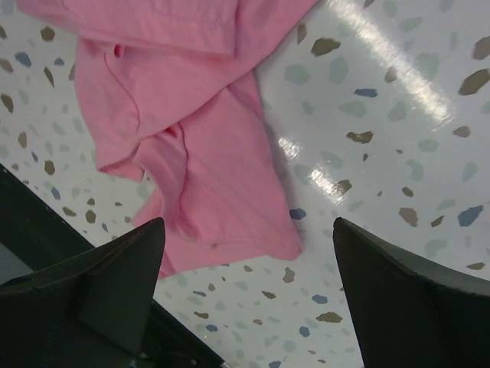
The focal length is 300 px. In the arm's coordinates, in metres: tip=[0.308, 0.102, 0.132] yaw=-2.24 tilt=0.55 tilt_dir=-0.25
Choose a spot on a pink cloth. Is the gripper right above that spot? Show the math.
Pink cloth: at (167, 92)
Going straight down, the gripper lands at: (284, 157)
Error right in the picture ≈ -0.092 m
Error up in the picture ≈ 0.055 m
Picture right, in the arm's axes = (cos(yaw), sin(yaw)) = (cos(-2.24), sin(-2.24)) = (-0.620, -0.784)
Picture up, in the arm's axes = (-sin(yaw), cos(yaw)) = (0.784, -0.620)
Move = error right × picture right + error up × picture up = -0.092 × (-0.620, -0.784) + 0.055 × (0.784, -0.620) = (0.100, 0.038) m
Target = tip + move = (0.308, 0.102) + (0.100, 0.038) = (0.408, 0.140) m
Length of the move = √(0.100² + 0.038²) = 0.107 m
Lined up (within 0.02 m)? 0.107 ≥ 0.02, so no
